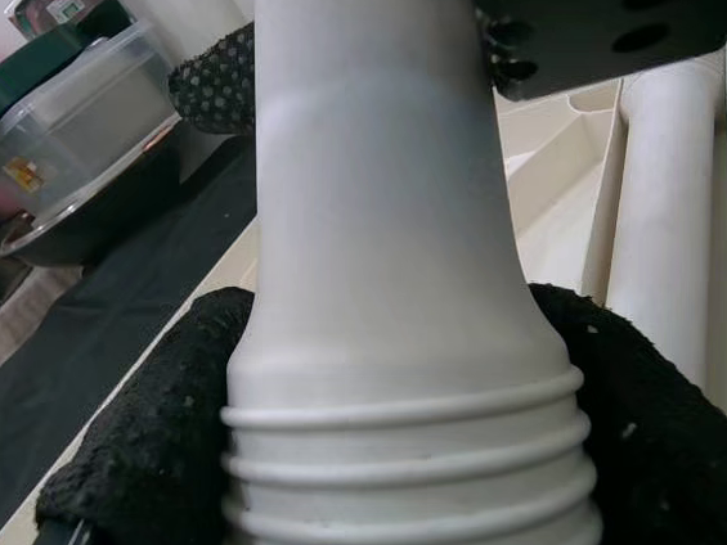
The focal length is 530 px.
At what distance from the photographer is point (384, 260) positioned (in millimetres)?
61

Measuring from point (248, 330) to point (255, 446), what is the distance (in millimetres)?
14

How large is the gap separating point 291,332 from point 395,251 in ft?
0.050

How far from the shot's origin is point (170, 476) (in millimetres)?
56

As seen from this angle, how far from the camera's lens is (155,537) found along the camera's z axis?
5.5 centimetres

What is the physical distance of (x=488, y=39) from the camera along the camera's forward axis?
6.7 centimetres

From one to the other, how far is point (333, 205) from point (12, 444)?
0.448 metres

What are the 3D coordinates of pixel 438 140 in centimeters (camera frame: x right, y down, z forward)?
(0.9, -1.6, 6.5)

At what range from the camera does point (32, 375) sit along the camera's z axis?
0.489 meters

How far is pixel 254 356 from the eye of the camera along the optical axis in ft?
0.207

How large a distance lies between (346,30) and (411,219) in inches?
1.02

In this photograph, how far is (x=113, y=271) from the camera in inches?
23.66

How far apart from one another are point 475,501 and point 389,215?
3.2 cm

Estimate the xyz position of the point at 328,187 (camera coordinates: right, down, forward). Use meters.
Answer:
(-0.004, -0.010, 0.064)

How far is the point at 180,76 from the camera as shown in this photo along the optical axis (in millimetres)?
112

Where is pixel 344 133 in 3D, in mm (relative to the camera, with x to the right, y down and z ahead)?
(-2, -17, 64)

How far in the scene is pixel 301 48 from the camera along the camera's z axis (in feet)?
0.223
